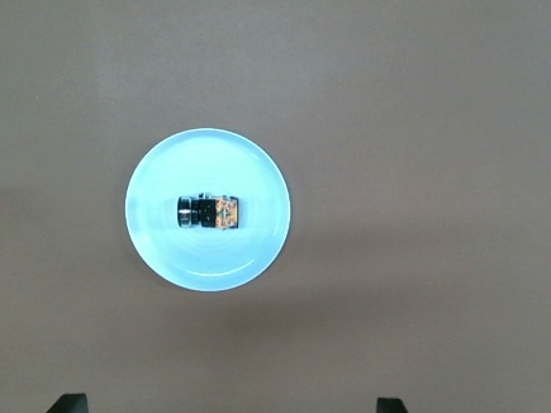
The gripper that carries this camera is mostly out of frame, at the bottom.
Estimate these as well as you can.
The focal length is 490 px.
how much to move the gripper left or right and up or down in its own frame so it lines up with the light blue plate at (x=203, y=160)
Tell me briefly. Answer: The gripper should go 2.4 inches left and 3.7 inches up.
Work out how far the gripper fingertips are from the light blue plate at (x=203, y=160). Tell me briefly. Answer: 16.5 inches from the fingertips.
